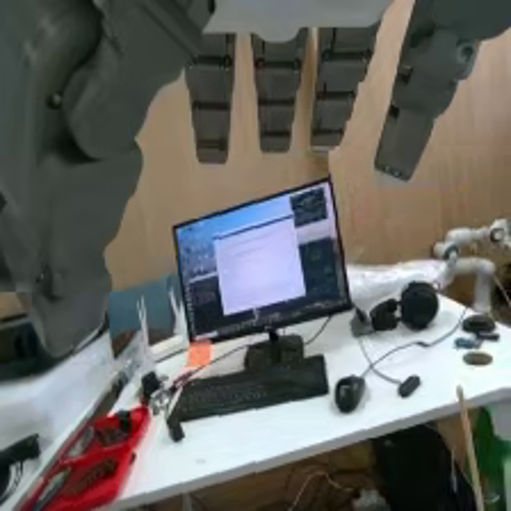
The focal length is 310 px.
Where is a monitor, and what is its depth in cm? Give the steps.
Pixel: (265, 261)
Endpoints: (181, 284), (340, 244)
Size in the image = sqrt((340 - 181)^2 + (284 - 244)^2) = 164 px
Actual size ≈ 53.3 cm
Depth = focal length * actual size / size in the image = 310 * 53.3 / 164 = 100.8 cm
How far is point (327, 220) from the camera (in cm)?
98.6
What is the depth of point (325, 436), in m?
0.666
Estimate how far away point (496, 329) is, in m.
0.838
